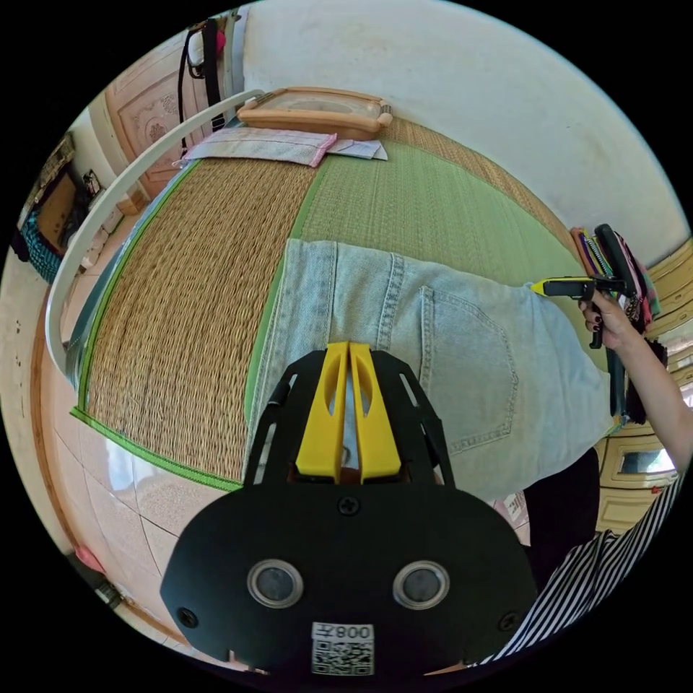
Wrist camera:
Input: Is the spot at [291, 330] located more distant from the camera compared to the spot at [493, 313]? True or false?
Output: false
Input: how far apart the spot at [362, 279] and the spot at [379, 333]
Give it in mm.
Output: approximately 61 mm
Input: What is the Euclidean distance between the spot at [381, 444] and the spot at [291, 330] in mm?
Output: approximately 158 mm
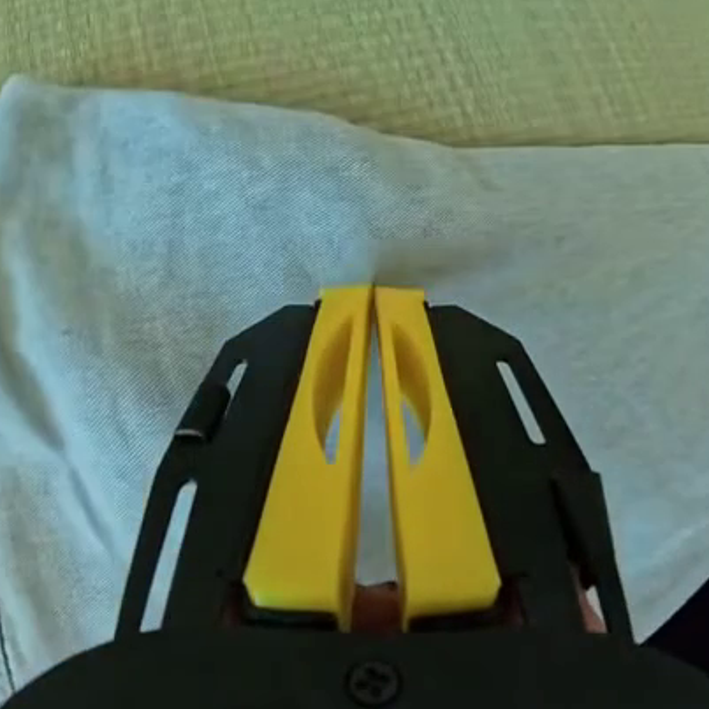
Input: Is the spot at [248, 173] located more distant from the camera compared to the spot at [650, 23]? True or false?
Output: false
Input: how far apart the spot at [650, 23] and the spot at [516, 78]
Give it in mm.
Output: approximately 153 mm
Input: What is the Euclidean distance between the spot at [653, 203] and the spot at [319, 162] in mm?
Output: approximately 199 mm
